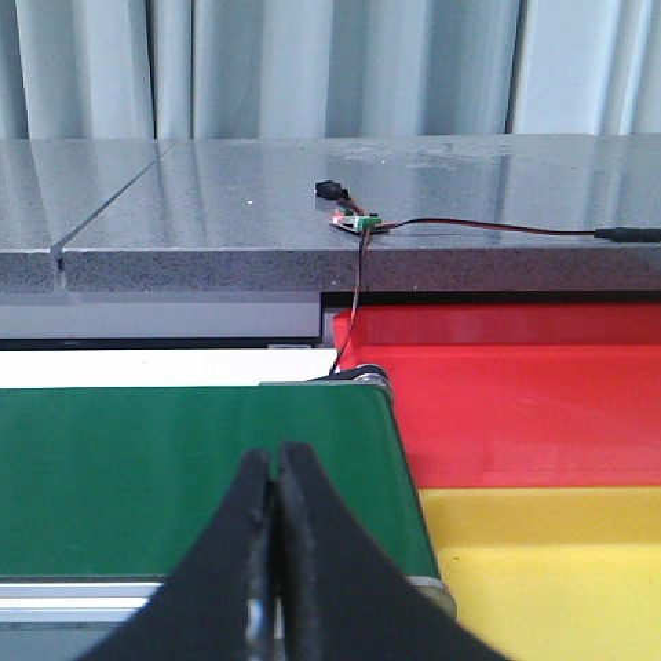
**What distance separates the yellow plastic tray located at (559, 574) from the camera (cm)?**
About 35.2 centimeters

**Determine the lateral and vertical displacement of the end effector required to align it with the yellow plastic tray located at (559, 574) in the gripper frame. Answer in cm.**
Right by 14.5 centimeters, down by 17.8 centimeters

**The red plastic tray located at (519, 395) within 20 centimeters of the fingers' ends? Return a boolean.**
False

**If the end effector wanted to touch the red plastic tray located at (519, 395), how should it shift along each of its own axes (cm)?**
Right by 18.6 centimeters, down by 17.1 centimeters, forward by 37.1 centimeters

